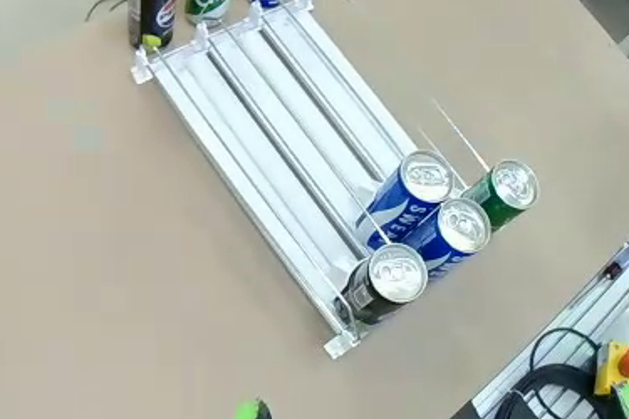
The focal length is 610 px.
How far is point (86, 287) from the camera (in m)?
0.524
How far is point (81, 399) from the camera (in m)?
0.488
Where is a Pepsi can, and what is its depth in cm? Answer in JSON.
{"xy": [453, 232], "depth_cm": 52.3}
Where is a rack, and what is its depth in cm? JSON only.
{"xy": [279, 109], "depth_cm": 65.6}
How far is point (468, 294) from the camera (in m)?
0.673
